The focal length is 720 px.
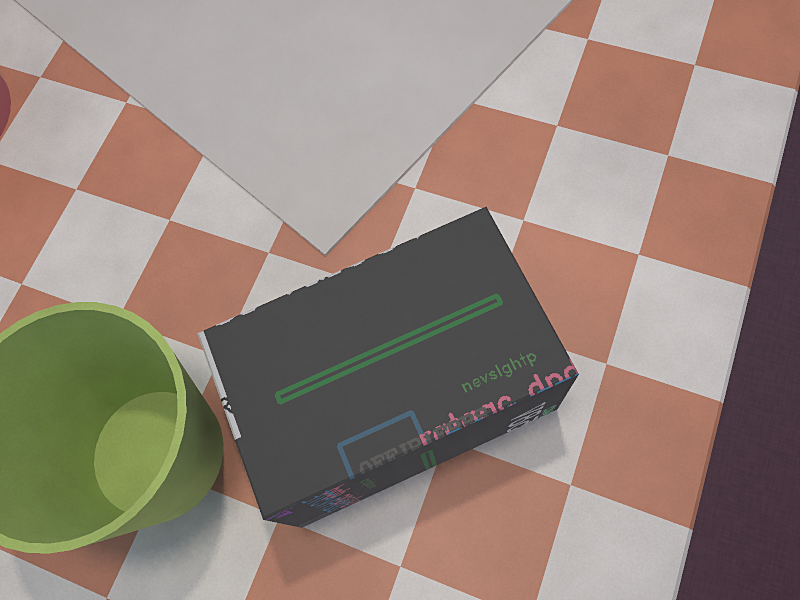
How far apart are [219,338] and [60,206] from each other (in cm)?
15.8

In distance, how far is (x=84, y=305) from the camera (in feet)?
0.839

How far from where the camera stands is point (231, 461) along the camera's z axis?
1.025 ft

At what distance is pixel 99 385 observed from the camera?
302mm

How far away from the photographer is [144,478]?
12.16 inches

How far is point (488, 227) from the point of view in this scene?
271mm

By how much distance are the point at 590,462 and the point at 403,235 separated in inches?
5.22

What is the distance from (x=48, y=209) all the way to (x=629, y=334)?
11.40 inches

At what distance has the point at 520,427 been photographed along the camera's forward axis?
1.007 ft

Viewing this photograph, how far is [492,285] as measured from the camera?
0.263m

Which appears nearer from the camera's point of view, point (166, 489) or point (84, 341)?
point (166, 489)

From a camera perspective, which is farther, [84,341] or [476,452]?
[476,452]

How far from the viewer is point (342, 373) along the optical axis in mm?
256

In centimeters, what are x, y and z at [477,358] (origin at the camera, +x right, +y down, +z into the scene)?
(2.7, 2.1, 25.4)

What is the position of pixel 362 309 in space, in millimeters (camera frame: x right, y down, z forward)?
(-14, 3, 264)

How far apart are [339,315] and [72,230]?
175 mm

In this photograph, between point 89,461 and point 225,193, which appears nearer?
point 89,461
